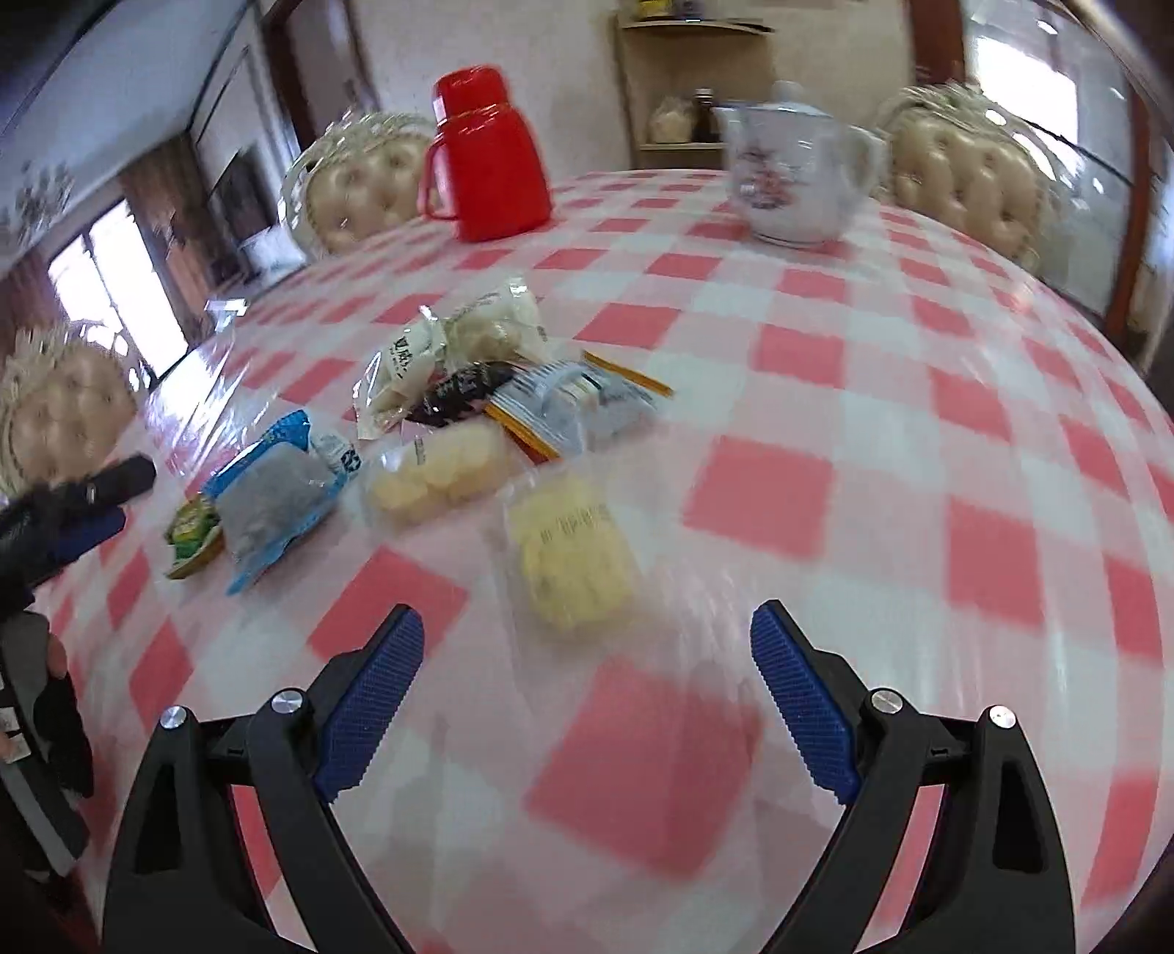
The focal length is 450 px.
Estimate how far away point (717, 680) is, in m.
0.12
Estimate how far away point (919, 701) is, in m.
0.10
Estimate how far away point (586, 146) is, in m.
0.96
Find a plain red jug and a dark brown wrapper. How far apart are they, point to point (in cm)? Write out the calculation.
Plain red jug: pixel (489, 155), depth: about 41.1 cm
Dark brown wrapper: pixel (459, 390), depth: about 21.5 cm
Difference across the image: about 34.0 cm
Depth difference = 41.1 - 21.5 = 19.6 cm
Total distance = sqrt(difference across the image^2 + depth difference^2) = sqrt(34.0^2 + 19.6^2) = 39.2 cm
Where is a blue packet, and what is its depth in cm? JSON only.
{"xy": [276, 492], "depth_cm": 17.3}
